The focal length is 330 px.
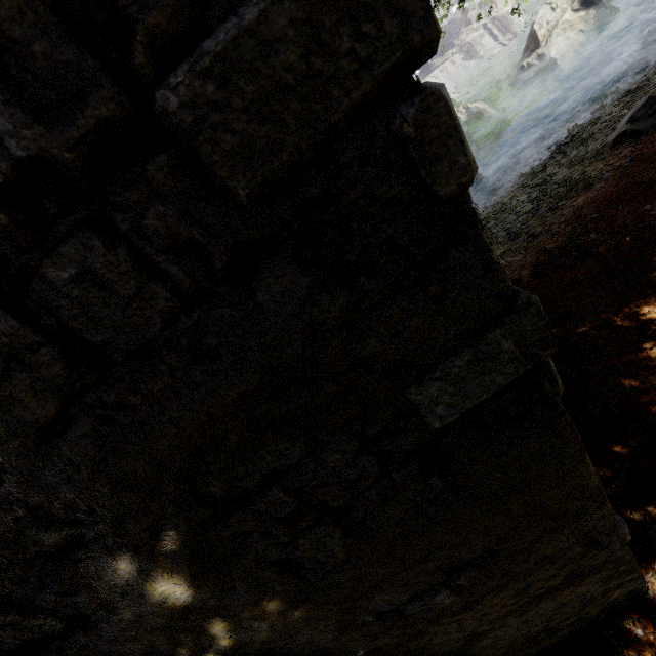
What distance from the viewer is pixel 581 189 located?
8.34 m

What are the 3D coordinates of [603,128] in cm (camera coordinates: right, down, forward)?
(859, -622, 1023)

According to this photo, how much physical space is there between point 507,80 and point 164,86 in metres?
27.6

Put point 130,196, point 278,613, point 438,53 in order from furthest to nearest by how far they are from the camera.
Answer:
point 438,53 > point 278,613 > point 130,196

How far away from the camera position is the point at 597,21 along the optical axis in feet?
60.6

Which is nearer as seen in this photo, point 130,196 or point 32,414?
point 130,196

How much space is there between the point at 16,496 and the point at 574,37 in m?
28.2

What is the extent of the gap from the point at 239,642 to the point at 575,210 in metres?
9.86

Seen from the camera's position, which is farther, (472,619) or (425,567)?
(472,619)

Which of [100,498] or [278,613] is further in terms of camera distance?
[278,613]

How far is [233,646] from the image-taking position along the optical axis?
6.70ft

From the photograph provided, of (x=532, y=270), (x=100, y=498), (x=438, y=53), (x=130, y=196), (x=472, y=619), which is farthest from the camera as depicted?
(x=438, y=53)

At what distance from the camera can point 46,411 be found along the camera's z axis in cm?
114

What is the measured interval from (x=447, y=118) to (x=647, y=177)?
28.8ft

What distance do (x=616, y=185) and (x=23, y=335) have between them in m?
10.1

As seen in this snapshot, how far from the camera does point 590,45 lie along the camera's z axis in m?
18.7

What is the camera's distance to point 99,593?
1.60 meters

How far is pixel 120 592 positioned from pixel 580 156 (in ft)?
44.6

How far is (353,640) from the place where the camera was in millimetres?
2342

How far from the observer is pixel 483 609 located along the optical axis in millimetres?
2580

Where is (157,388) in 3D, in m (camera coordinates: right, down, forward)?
(-0.62, 0.22, 1.18)

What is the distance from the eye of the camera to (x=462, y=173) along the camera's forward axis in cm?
105

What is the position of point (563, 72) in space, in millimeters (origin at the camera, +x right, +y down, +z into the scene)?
(13559, -14741, 18906)
